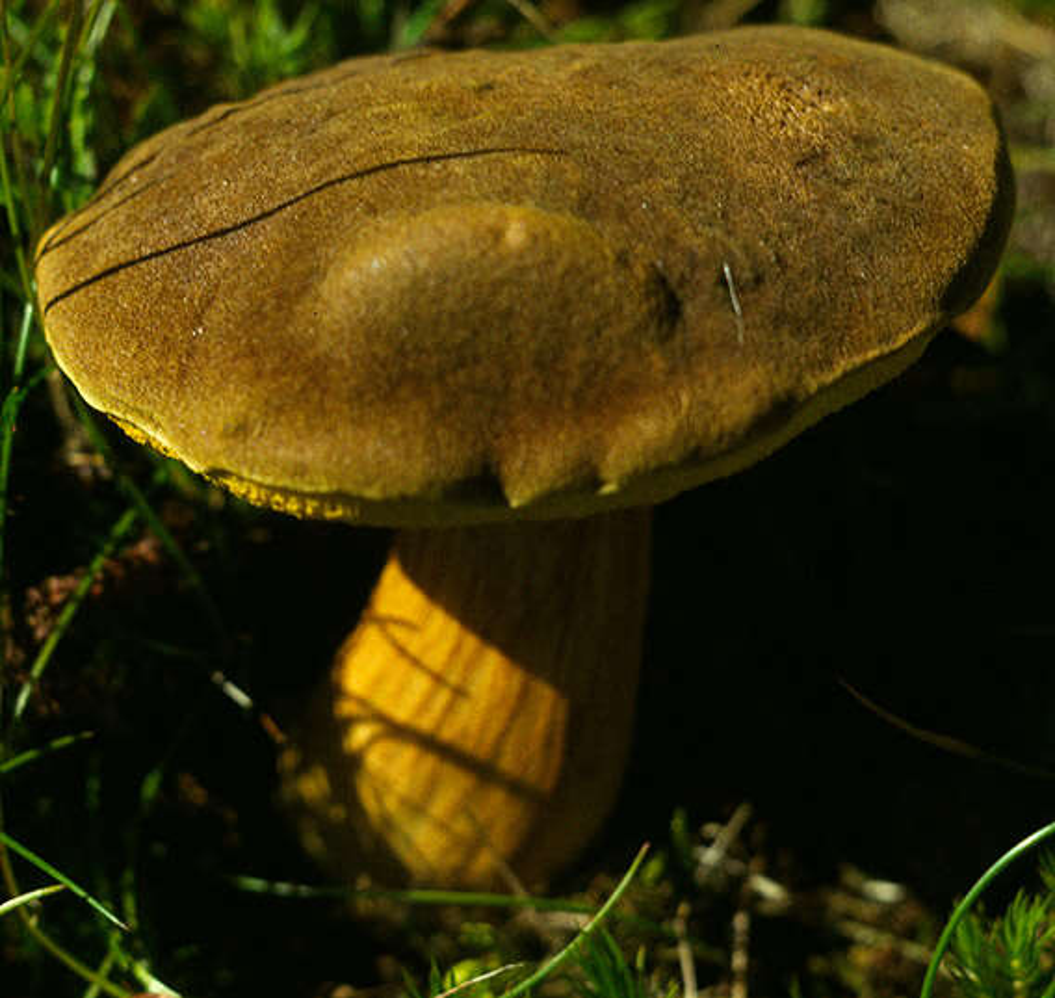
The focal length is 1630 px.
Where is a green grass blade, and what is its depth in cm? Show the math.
Position in the image: (71, 610)
Endpoints: (12, 722), (132, 508)
Size in pixels = √((132 − 12)² + (722 − 508)²) = 245 px
Real size ≈ 2.5 cm
Distance = focal length × real size ÷ size in pixels = 1630 × 2.5 ÷ 245 = 16.6 cm
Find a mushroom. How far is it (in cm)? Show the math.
Position in the image: (519, 368)
Endpoints: (288, 755), (890, 49)
Size in pixels = √((890 − 288)² + (755 − 49)²) = 928 px
Real size ≈ 7.4 cm
Distance = focal length × real size ÷ size in pixels = 1630 × 7.4 ÷ 928 = 13.0 cm
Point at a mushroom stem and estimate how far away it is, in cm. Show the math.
Position in the image: (480, 703)
Endpoints: (346, 874), (636, 510)
Size in pixels = √((636 − 346)² + (874 − 510)²) = 465 px
Real size ≈ 4.6 cm
Distance = focal length × real size ÷ size in pixels = 1630 × 4.6 ÷ 465 = 16.1 cm
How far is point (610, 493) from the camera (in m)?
0.12
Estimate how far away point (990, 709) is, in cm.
18.8
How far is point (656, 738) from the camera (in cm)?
18.8
